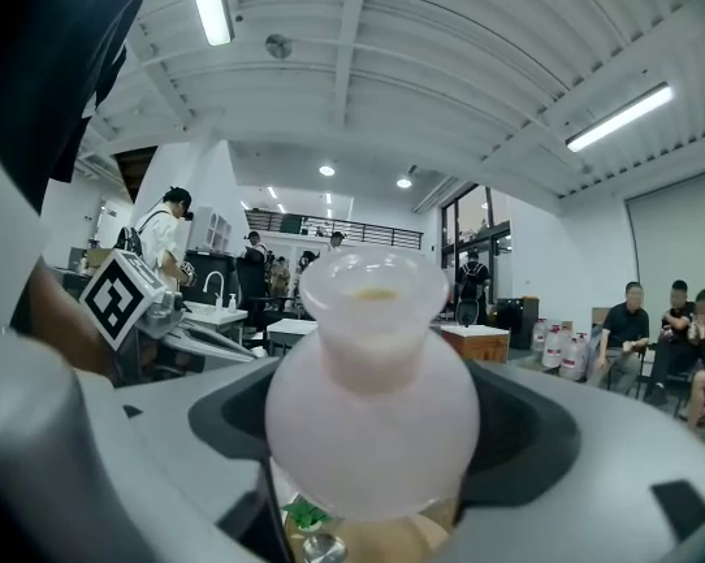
Need depth of the container at (370, 385) from the camera.
A) 0.1 feet
B) 0.2 feet
C) 0.3 feet
B
Depth of the spot at (476, 221) from the viewer?
A) 28.4 feet
B) 16.6 feet
B
i need the depth for the spot at (276, 170)
A) 86.9 feet
B) 45.6 feet
C) 23.9 feet
D) 12.5 feet
C
Find the real distance, not the image one, between the spot at (377, 90) and the container at (370, 385).
A) 3.6 feet
B) 7.1 feet
C) 14.1 feet
B
Estimate depth: the spot at (449, 96).
A) 3.9 feet
B) 8.4 feet
C) 12.3 feet
D) 5.7 feet
A
What's farther from the viewpoint: the spot at (548, 246) or the spot at (428, 239)?
A) the spot at (548, 246)
B) the spot at (428, 239)
B
distance the spot at (276, 170) and the spot at (548, 246)
A) 30.2 feet
B) 16.3 feet
C) 4.8 feet
D) 8.8 feet
A
